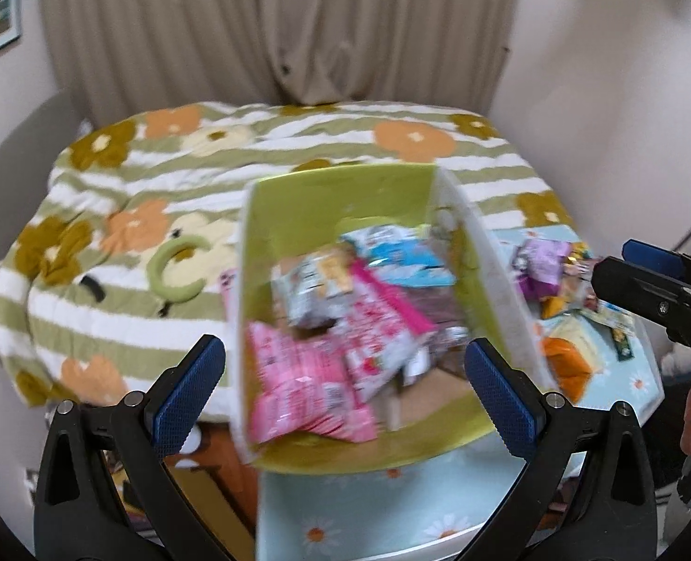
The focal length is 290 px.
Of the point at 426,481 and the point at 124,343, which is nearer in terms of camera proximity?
the point at 426,481

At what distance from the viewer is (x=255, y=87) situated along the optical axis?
1048 millimetres

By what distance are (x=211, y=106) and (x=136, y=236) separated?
28.39 inches

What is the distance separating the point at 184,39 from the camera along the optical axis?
2.415 ft

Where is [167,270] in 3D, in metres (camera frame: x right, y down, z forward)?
(-0.455, -0.018, 0.637)

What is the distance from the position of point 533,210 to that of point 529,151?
1.577 feet

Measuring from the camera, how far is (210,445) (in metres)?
0.89

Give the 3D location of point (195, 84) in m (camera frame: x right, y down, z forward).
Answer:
(-0.685, -0.877, 0.946)

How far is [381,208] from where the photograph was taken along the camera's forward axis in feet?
1.33

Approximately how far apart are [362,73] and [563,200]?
41.76 inches

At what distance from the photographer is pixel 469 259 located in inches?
12.78

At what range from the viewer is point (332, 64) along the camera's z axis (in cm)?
99.9

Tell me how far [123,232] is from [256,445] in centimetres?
82.4

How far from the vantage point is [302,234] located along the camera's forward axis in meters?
0.40

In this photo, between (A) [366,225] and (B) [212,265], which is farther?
(B) [212,265]

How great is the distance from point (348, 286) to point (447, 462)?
252 millimetres

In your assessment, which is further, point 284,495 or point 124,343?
point 124,343

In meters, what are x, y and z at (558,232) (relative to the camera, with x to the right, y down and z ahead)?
(0.501, -0.102, 0.532)

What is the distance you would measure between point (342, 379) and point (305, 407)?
1.76 inches

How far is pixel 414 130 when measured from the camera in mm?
988

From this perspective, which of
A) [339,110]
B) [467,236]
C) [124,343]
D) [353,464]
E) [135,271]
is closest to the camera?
[353,464]

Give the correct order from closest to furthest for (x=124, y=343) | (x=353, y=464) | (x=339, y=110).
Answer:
(x=353, y=464), (x=124, y=343), (x=339, y=110)

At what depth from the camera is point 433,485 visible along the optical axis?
0.27 m
